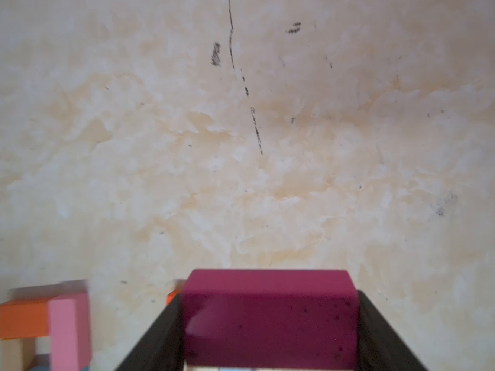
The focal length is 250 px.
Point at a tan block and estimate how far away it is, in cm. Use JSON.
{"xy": [18, 348], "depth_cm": 24.0}
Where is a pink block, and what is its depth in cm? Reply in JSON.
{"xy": [261, 318], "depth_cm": 7.5}
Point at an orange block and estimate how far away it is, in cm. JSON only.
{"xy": [20, 315], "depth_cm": 24.1}
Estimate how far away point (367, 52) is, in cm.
22.6
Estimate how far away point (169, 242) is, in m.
0.24
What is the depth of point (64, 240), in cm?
25.7
